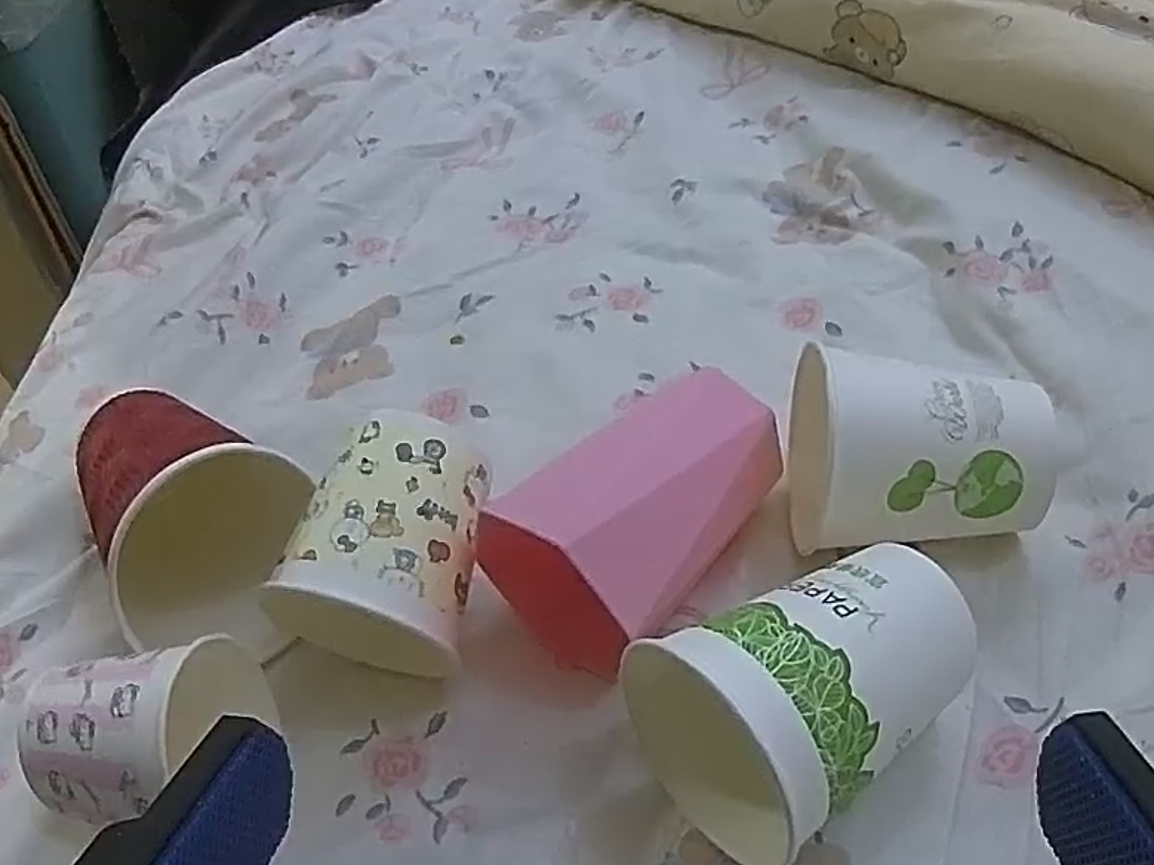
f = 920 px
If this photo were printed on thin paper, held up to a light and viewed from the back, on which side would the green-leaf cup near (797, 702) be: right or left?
Left

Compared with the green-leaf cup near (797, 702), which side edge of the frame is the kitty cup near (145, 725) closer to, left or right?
Left

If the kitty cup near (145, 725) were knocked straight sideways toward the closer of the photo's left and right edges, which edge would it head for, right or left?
Left

